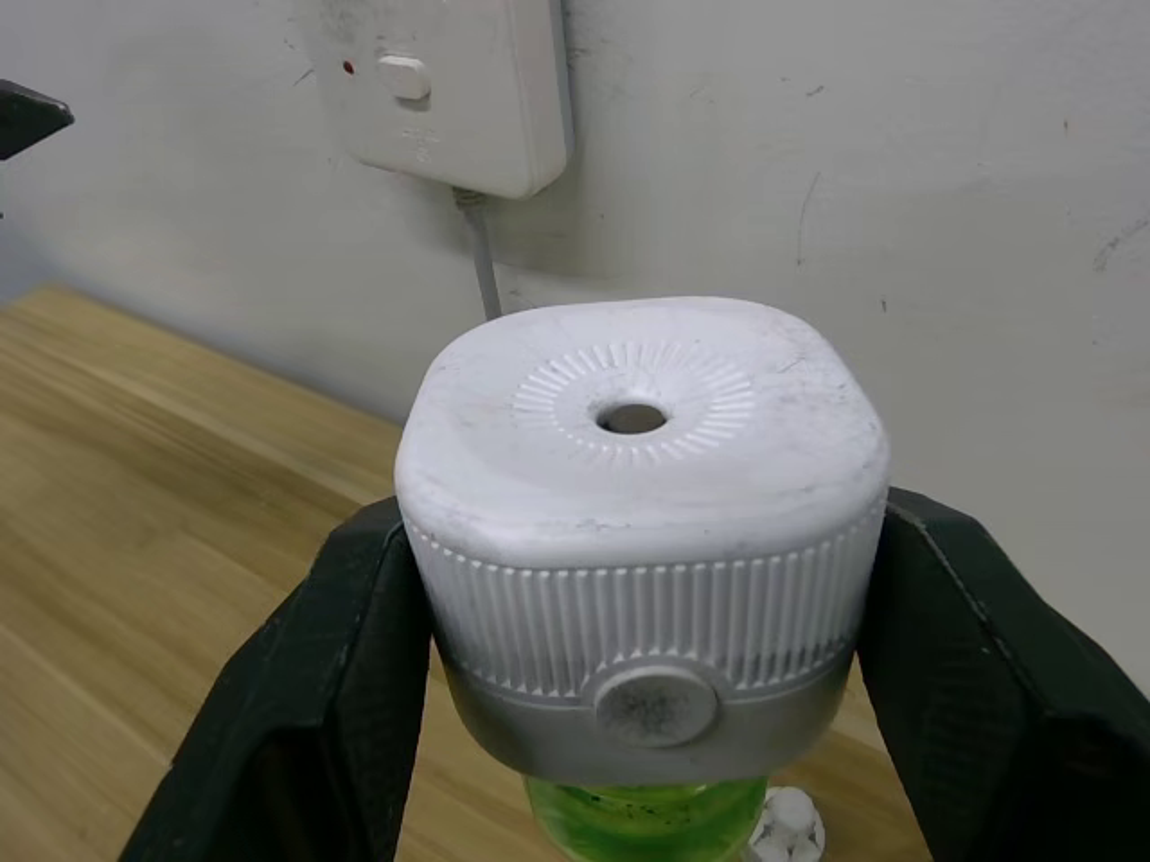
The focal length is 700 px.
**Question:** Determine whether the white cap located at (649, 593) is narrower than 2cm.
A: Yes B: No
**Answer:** B

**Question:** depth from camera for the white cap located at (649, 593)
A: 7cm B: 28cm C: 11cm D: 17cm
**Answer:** A

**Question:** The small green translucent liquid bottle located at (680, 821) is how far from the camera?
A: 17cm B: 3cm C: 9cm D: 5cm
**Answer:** C

